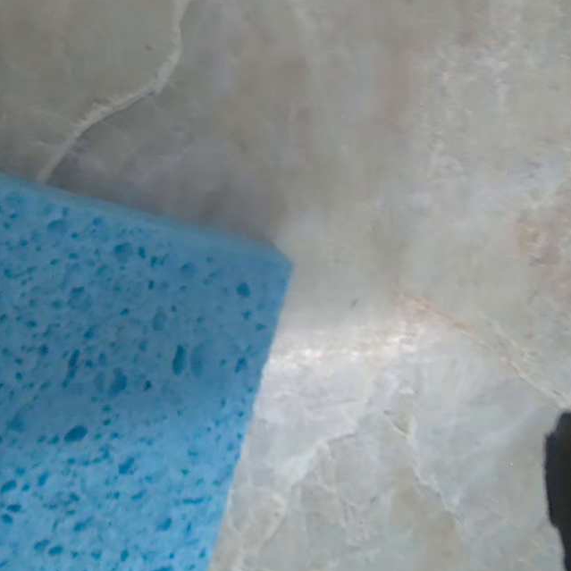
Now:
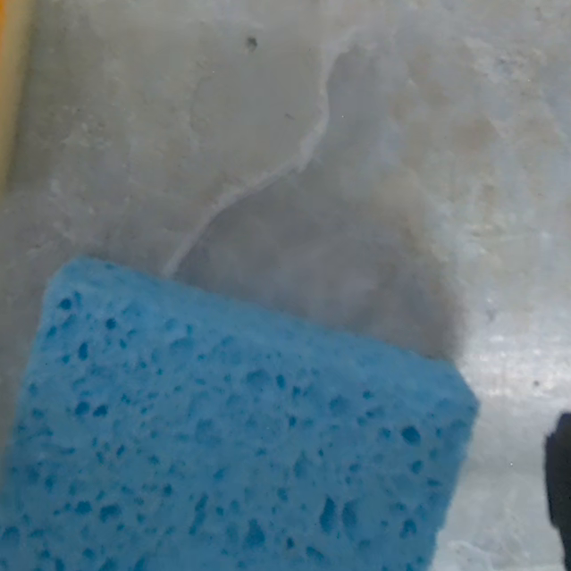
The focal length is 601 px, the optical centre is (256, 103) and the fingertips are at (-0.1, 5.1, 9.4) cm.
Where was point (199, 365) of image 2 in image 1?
[73, 241]
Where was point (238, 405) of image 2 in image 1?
[106, 273]
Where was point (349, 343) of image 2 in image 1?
[197, 228]
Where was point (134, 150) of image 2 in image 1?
[12, 72]
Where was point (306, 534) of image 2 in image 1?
[161, 377]
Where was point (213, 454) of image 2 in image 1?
[84, 316]
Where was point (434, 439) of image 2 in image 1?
[261, 292]
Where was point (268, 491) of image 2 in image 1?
[130, 343]
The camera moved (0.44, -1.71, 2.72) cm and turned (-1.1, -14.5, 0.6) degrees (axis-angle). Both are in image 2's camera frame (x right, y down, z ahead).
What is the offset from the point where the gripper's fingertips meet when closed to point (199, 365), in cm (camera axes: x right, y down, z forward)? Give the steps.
Match in image 1: (73, 241)
Lens distortion: small
Corrected for the turn = (73, 241) rotated by (1.1, 14.5, -0.6) degrees = (232, 224)
Disparity in y = 224 − 365 = -141 px
Pixels from centre = 224 − 103 = 121 px
Depth = (focal length × move down − pixels from centre × move ahead) / disparity = (601 × (-1.71) − 121 × 2.72) / (-141) = (-1027.71 − 329.12) / (-141) = -1356.83 / (-141) = 9.6 cm
Right of the camera ≈ -0.9 cm
Down from the camera ≈ 3.9 cm
Offset = (right, down, depth) − fingertips = (-0.9, 3.9, 9.6) − (-0.1, 5.1, 9.4) = (-0.8, -1.2, 0.2) cm
If I closed now, would that point be between the fingertips? maybe
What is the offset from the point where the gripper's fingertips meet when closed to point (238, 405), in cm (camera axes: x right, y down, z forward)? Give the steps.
Match in image 1: (106, 273)
Lens distortion: small
Corrected for the turn = (106, 273) rotated by (1.1, 14.5, -0.6) degrees = (263, 256)
Disparity in y = 256 − 405 = -149 px
Pixels from centre = 256 − 103 = 153 px
Depth = (focal length × move down − pixels from centre × move ahead) / disparity = (601 × (-1.71) − 153 × 2.72) / (-149) = (-1027.71 − 416.16) / (-149) = -1443.87 / (-149) = 9.7 cm
Right of the camera ≈ -0.3 cm
Down from the camera ≈ 4.6 cm
Offset = (right, down, depth) − fingertips = (-0.3, 4.6, 9.7) − (-0.1, 5.1, 9.4) = (-0.2, -0.5, 0.3) cm
If I closed now, would that point be between the fingertips? maybe
